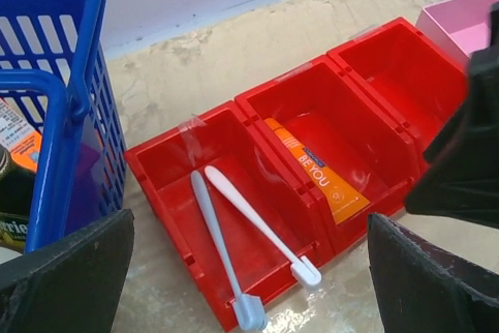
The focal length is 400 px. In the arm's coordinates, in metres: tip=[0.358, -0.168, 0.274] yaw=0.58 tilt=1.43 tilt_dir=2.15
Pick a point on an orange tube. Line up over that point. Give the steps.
Orange tube: pixel (345, 201)
Where the gripper would land: (255, 331)
Gap right in the picture: about 0.085 m
Gap up in the picture: about 0.119 m
Picture right, in the arm's axes = (cos(yaw), sin(yaw)) = (cos(0.58), sin(0.58)) = (0.836, 0.548)
Picture up, in the arm's axes = (-sin(yaw), cos(yaw)) = (-0.548, 0.836)
Move = gap right * picture right + gap up * picture up = 0.085 * (0.836, 0.548) + 0.119 * (-0.548, 0.836) = (0.006, 0.146) m
Target = tip + move = (0.358, -0.168) + (0.006, 0.146) = (0.364, -0.022) m
Distance to move = sqrt(0.006^2 + 0.146^2) = 0.146 m
Already lined up (within 0.02 m)? 0.146 >= 0.02, so no
